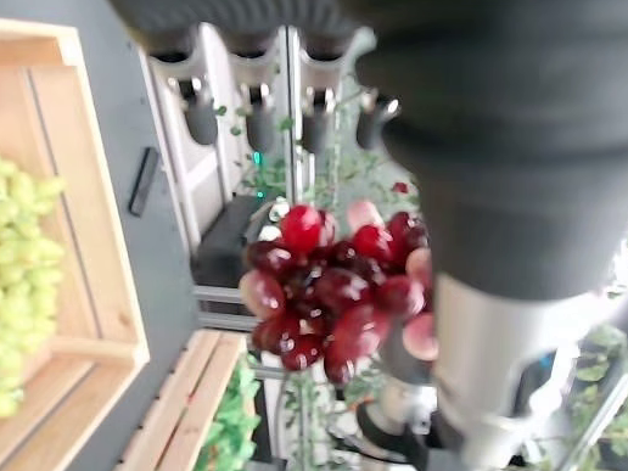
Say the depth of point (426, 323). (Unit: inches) approx. 7.2 in
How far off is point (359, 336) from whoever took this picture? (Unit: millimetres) approx. 178 mm
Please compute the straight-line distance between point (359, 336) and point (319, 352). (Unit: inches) approx. 1.1 in
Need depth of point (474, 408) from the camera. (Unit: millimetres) approx. 112 mm
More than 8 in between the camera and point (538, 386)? no
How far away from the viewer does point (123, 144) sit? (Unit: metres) approx. 0.710 m
